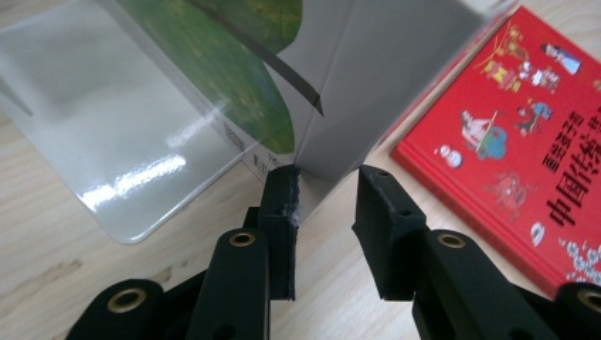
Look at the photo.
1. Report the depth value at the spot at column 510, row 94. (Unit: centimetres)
Around 19.5 centimetres.
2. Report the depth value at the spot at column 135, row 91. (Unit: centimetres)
Around 16.1 centimetres.
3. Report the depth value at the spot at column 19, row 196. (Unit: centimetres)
Around 13.5 centimetres.
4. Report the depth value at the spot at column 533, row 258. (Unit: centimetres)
Around 15.6 centimetres.
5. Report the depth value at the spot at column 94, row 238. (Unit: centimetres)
Around 13.4 centimetres.
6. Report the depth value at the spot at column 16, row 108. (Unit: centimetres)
Around 14.7 centimetres.
